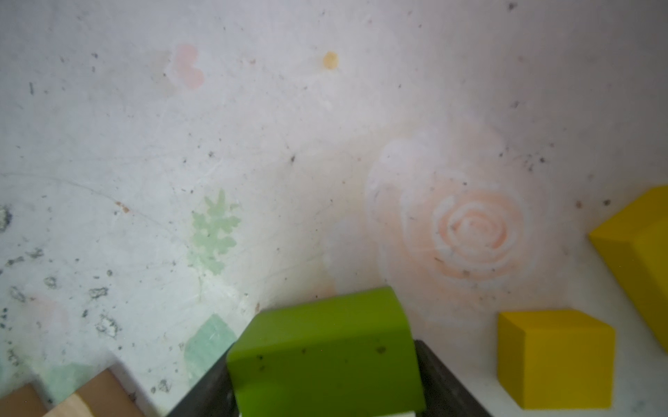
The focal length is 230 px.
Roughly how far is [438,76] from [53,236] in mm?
183

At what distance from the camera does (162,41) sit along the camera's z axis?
0.097 metres

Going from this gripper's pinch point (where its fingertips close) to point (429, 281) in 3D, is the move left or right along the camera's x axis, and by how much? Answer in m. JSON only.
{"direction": "right", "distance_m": 0.044}

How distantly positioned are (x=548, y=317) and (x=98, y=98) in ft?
0.671

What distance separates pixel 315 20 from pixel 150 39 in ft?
0.227

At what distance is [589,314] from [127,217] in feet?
0.662

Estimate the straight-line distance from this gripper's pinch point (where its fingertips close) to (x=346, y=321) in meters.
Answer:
0.024

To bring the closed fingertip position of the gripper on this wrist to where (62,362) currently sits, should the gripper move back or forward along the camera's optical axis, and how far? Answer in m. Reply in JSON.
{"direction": "forward", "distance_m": 0.022}

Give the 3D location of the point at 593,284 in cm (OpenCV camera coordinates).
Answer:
(10.7, 2.4, 9.4)

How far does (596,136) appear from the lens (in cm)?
8.9

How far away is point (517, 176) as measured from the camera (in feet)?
0.303

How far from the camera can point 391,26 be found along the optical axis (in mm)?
90

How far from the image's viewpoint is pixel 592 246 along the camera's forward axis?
0.093 m

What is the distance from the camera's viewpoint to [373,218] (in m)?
0.098

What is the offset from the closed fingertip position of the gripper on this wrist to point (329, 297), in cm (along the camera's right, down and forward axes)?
(0.2, -1.9, 0.8)

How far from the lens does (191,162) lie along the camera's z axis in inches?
3.97

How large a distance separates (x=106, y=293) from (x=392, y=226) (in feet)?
0.444

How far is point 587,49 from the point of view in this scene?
0.284 ft

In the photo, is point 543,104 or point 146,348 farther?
point 146,348

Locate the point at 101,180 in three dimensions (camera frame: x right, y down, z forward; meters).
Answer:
(-0.102, -0.017, 0.105)

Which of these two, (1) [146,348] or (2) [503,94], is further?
(1) [146,348]

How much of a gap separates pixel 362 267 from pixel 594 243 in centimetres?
9.1

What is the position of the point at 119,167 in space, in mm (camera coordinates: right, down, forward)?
(-92, -22, 103)

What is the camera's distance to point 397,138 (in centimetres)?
9.4
